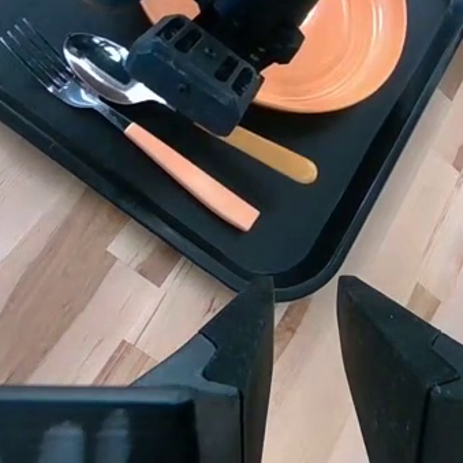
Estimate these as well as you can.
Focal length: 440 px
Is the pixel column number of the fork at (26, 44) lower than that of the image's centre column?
Yes.

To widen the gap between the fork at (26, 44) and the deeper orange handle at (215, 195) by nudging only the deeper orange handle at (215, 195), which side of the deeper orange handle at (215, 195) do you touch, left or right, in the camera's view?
Left.

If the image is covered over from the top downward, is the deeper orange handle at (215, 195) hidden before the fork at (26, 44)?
No.

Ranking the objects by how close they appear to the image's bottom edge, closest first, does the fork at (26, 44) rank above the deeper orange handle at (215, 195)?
No.

